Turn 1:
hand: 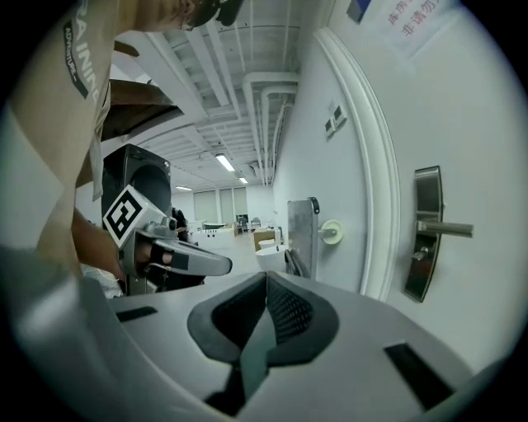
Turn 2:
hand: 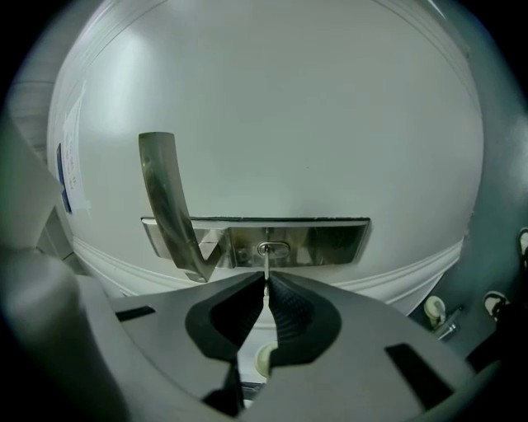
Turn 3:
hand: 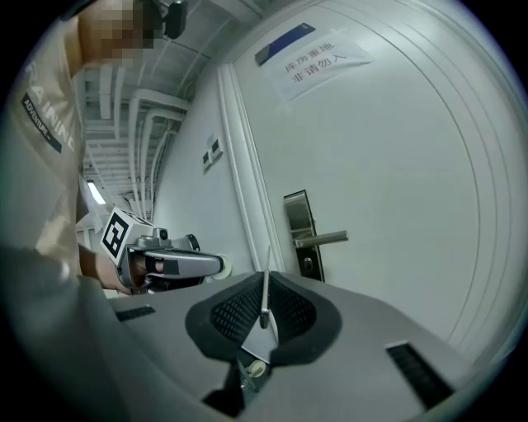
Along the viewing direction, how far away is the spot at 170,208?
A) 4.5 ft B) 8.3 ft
A)
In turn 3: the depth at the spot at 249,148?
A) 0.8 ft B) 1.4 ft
B)
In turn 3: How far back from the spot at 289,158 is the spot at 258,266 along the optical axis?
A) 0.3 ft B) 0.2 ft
A)
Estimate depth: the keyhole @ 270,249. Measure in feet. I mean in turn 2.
0.5 ft
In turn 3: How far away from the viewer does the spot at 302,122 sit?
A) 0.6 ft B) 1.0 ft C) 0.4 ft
B)
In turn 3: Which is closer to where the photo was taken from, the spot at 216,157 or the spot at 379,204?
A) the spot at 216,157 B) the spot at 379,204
B)
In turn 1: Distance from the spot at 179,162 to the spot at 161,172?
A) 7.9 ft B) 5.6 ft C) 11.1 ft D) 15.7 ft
A)
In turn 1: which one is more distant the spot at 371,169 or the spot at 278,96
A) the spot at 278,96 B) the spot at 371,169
A)
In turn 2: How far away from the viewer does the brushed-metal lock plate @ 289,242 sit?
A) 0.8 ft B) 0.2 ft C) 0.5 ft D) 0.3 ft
C)
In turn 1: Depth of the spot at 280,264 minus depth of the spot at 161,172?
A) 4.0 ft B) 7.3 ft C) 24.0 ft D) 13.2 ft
A)
